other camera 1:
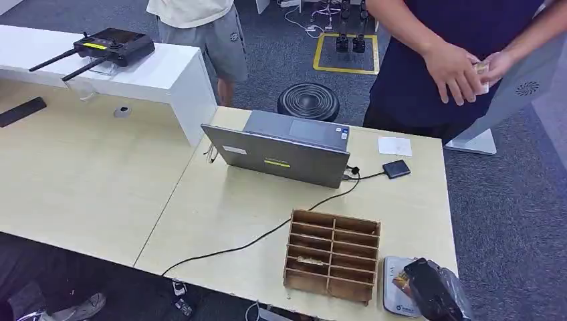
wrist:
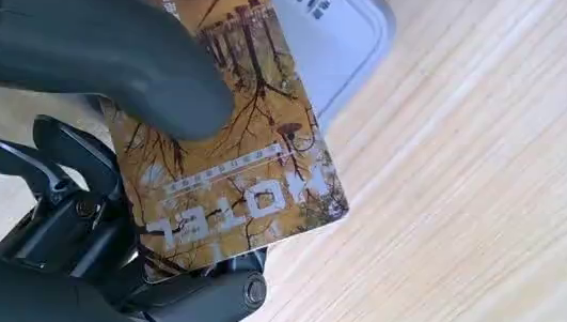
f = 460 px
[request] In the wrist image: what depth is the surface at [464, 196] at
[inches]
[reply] Approximately 10.8 inches.
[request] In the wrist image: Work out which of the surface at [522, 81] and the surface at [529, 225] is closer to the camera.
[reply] The surface at [522, 81].
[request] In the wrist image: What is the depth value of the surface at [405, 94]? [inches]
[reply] Approximately 9.3 inches.
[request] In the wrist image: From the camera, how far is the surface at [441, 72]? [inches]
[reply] Approximately 9.3 inches.
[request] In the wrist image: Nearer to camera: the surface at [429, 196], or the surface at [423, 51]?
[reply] The surface at [423, 51].
